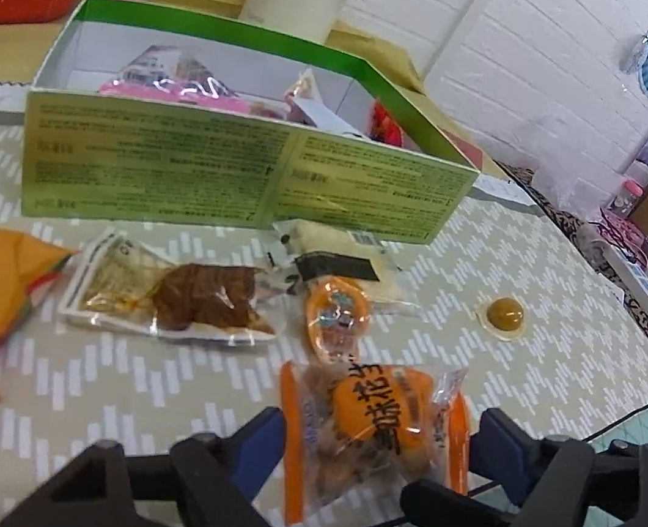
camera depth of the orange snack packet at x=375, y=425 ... 14.6 cm.
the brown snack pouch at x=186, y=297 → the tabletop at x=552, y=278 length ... 35.9 cm.
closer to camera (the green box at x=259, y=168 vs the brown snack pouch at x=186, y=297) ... The brown snack pouch.
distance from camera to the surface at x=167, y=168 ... 22.0 cm.
